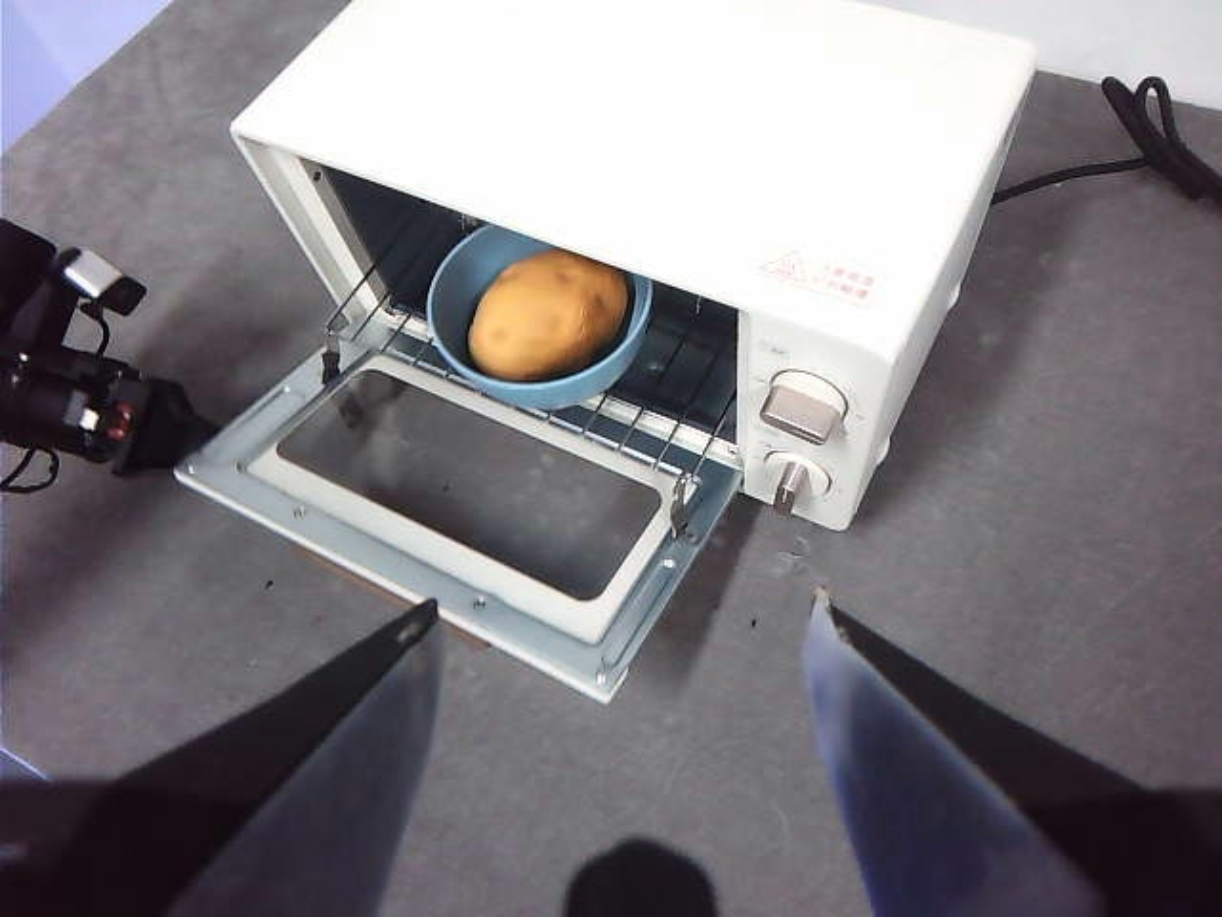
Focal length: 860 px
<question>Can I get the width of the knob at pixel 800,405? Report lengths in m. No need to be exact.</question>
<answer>0.03 metres</answer>
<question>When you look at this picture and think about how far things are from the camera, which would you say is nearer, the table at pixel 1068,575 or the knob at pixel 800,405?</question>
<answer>the knob</answer>
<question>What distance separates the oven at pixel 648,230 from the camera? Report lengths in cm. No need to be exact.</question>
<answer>38 centimetres</answer>
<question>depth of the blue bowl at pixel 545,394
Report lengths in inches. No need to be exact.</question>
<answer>17 inches</answer>
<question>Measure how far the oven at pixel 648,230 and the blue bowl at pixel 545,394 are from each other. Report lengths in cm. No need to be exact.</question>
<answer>9 centimetres</answer>
